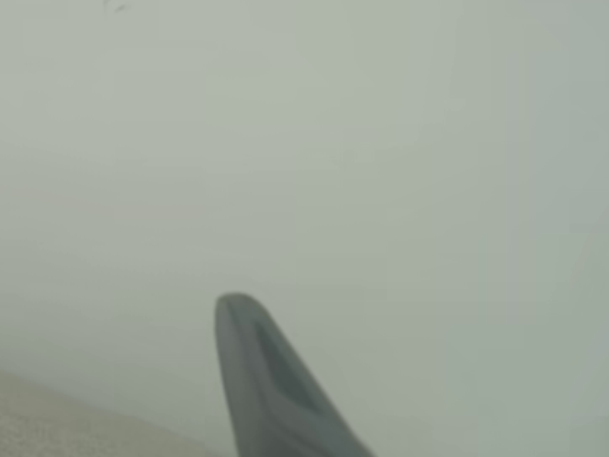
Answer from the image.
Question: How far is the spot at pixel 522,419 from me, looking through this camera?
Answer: The depth is 0.834m.

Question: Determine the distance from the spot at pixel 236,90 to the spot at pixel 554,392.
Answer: Somewhere around 0.494m.

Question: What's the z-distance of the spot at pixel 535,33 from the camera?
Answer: 0.682m, roughly.

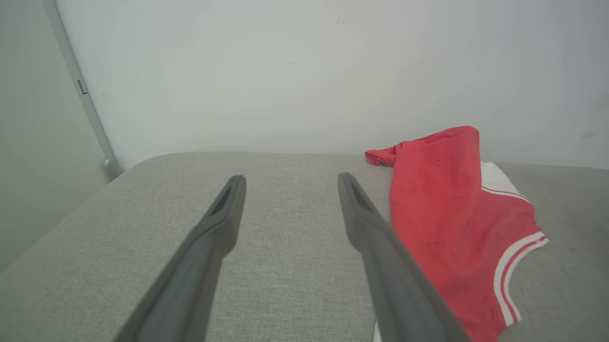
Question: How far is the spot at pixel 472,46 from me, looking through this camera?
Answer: The depth is 0.522m.

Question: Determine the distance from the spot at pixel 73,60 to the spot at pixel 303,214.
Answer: Somewhere around 0.696m.

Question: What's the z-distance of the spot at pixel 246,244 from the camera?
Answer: 0.261m, roughly.

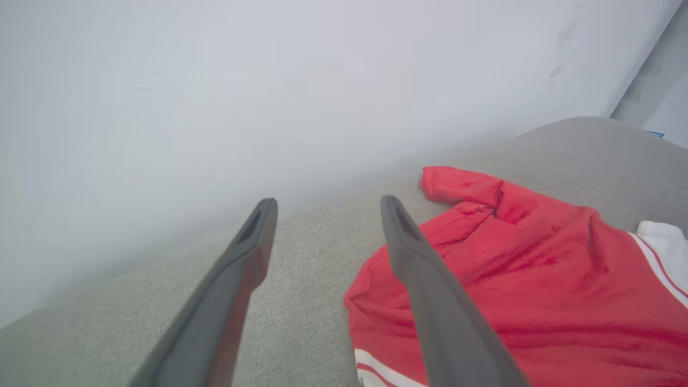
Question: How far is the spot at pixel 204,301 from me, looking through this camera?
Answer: The depth is 0.063m.

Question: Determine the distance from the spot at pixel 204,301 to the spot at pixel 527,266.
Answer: Somewhere around 0.290m.

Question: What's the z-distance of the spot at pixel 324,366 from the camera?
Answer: 0.215m, roughly.

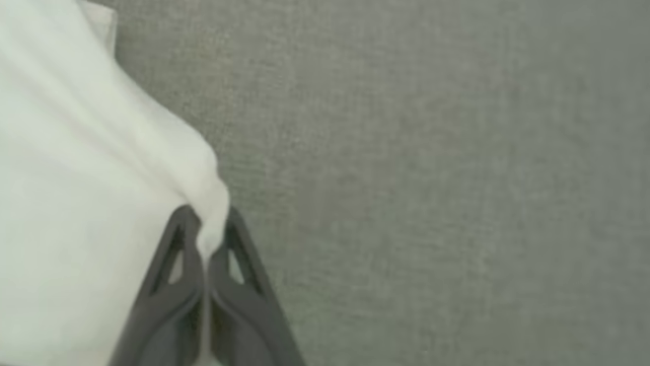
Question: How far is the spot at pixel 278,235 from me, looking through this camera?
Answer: The depth is 0.178m.

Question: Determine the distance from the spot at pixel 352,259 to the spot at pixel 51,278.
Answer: Somewhere around 0.105m.

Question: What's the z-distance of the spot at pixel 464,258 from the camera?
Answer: 0.207m, roughly.

